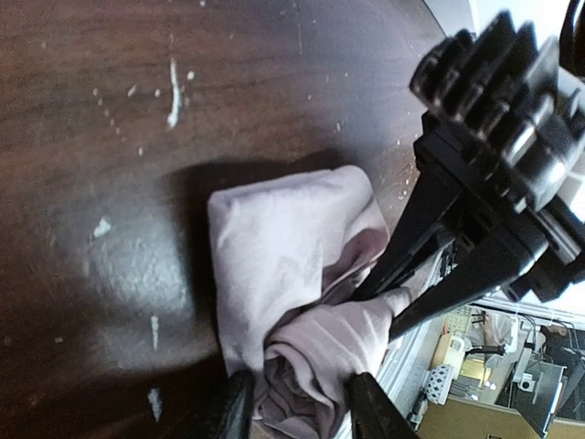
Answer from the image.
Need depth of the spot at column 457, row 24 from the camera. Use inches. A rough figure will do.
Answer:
12 in
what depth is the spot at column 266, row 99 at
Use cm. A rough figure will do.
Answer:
9 cm
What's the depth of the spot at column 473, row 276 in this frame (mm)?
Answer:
101 mm
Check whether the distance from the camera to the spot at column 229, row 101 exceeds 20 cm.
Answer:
Nope
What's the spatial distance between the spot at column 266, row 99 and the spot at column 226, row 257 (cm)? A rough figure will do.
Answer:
5 cm
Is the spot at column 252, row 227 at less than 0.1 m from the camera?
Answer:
Yep
